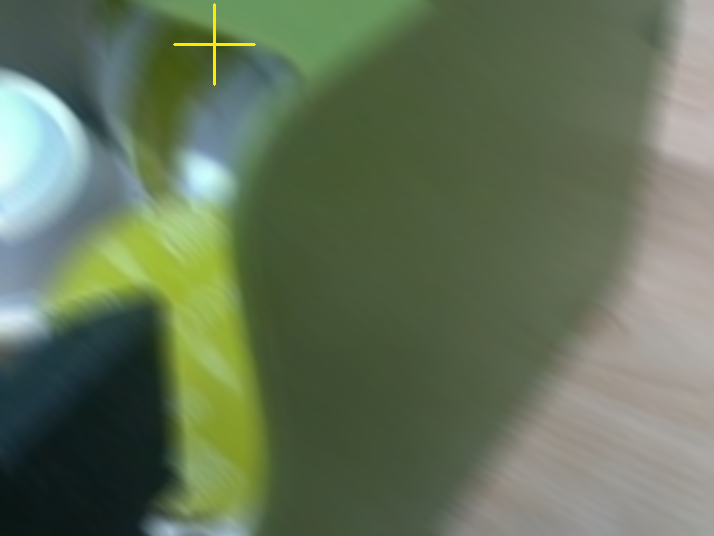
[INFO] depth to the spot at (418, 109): 10.9 centimeters
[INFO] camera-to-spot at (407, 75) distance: 10.4 centimeters
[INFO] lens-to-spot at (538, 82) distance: 13.7 centimeters
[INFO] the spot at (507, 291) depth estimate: 16.3 centimeters
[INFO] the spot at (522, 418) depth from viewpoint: 20.9 centimeters
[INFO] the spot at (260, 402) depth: 10.8 centimeters
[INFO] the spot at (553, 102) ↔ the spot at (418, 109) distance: 4.6 centimeters
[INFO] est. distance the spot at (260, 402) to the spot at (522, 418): 11.7 centimeters
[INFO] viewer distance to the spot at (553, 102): 14.6 centimeters
